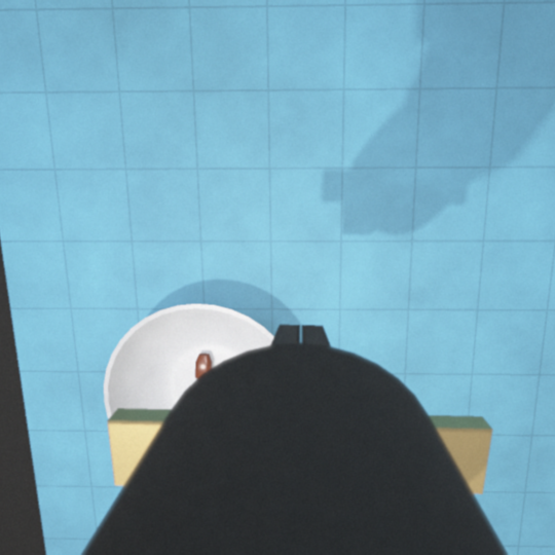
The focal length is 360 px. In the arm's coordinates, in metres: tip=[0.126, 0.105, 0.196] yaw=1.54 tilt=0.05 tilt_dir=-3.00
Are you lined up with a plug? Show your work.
Plug: at (202, 364)
Going straight down, the gripper lands at: (303, 286)
Gap right in the picture ≈ -0.075 m
Gap up in the picture ≈ -0.060 m
Picture right, in the arm's axes = (cos(yaw), sin(yaw)) = (cos(1.54), sin(1.54)) = (0.031, 1.000)
Picture up, in the arm's axes = (-sin(yaw), cos(yaw)) = (-1.000, 0.031)
Move = gap right × picture right + gap up × picture up = -0.075 × (0.031, 1.000) + (-0.060) × (-1.000, 0.031) = (0.058, -0.077) m
Target = tip + move = (0.126, 0.105) + (0.058, -0.077) = (0.184, 0.028) m
Distance to move = √(0.058² + (-0.077)²) = 0.096 m
Lined up (within 0.02 m)? 0.096 ≥ 0.02, so no
